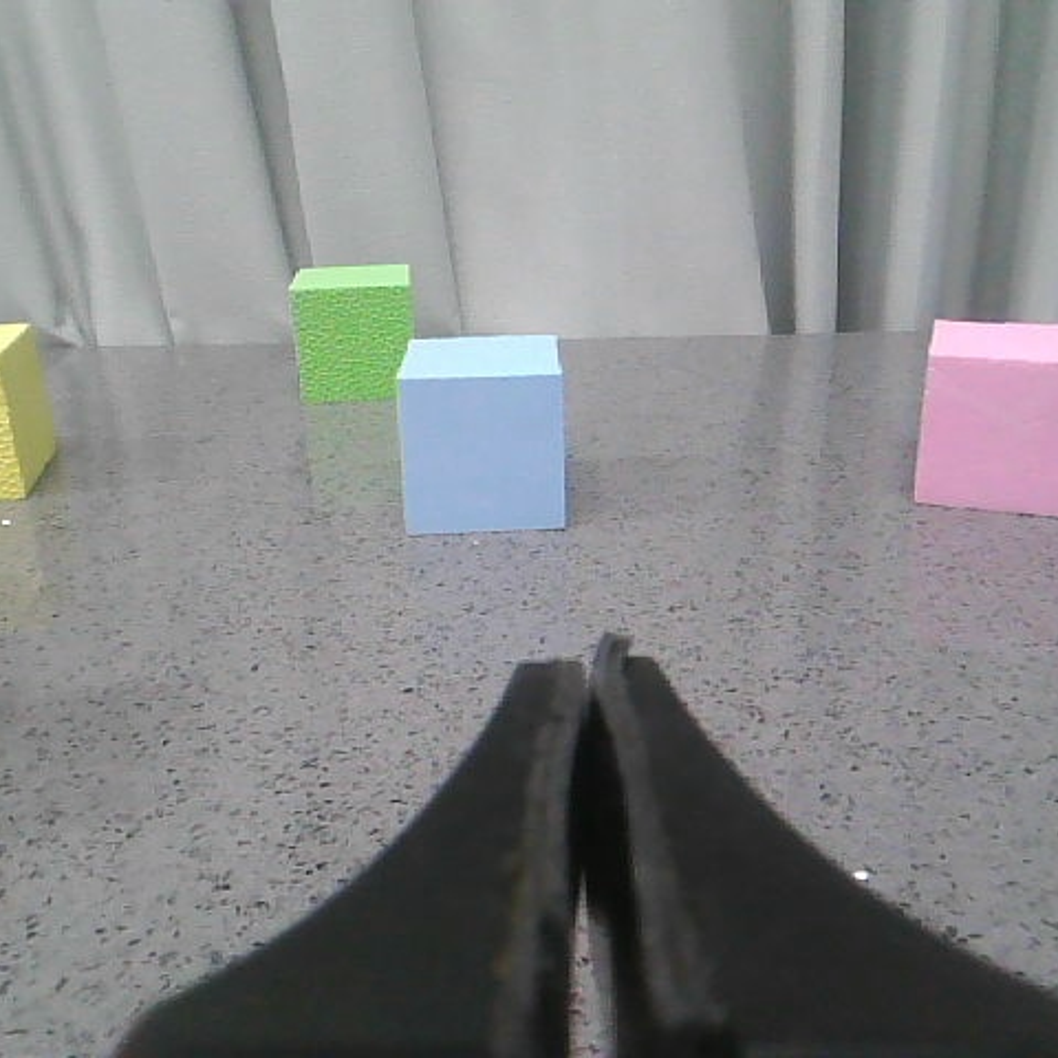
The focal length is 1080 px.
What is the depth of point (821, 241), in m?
0.676
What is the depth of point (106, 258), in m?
0.685
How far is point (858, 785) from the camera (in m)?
0.261
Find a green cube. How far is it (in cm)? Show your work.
Pixel: (353, 309)
Edge pixels: (296, 336), (413, 330)
Apparent size = sqrt((413 - 296)**2 + (336 - 330)**2) = 117 px
Real size ~ 5.9 cm
Depth = focal length * real size / apparent size = 1080 * 5.9 / 117 = 54.5 cm
